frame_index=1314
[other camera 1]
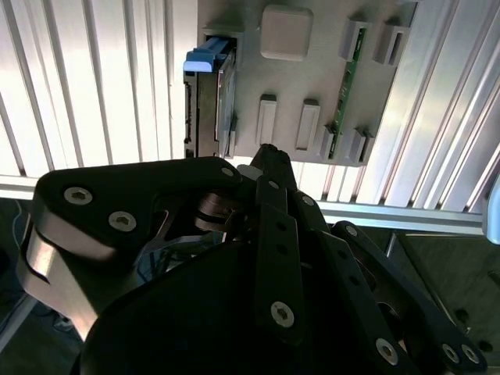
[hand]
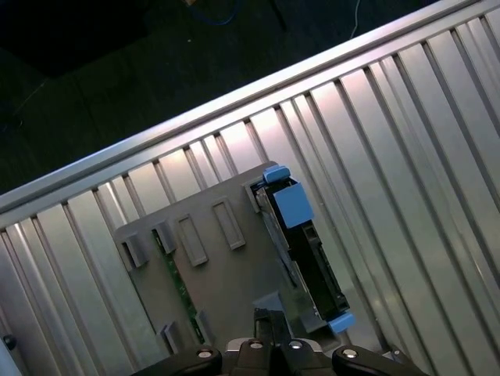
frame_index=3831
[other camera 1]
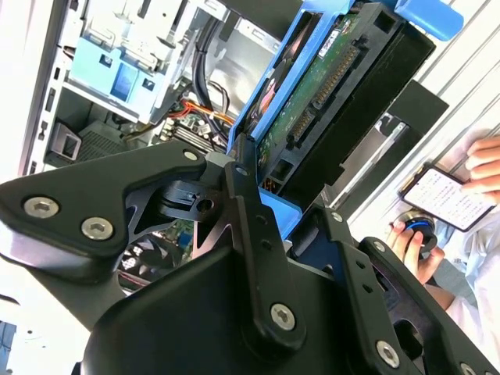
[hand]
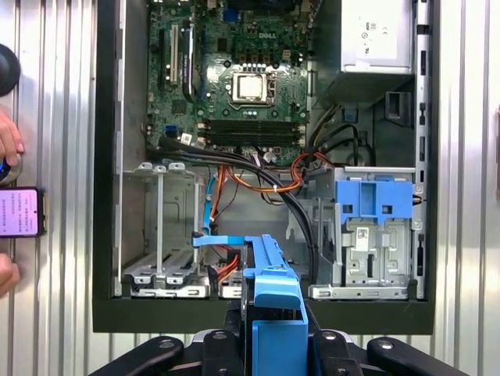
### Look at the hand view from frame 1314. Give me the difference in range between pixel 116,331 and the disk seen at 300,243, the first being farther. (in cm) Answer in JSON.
{"answer_cm": 14.4}

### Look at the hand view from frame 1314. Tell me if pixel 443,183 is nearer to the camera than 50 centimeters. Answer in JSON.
{"answer": true}

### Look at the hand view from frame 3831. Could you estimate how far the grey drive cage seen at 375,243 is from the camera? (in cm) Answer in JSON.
{"answer_cm": 33.0}

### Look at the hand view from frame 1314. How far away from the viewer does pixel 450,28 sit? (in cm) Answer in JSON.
{"answer_cm": 37.7}

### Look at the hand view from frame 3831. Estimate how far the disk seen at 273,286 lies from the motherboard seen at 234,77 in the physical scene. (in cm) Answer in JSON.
{"answer_cm": 41.3}

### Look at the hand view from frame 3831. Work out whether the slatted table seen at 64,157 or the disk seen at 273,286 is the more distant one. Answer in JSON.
{"answer": "slatted table"}

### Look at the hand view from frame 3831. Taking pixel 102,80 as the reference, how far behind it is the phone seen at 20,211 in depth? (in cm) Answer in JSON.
{"answer_cm": 15.7}

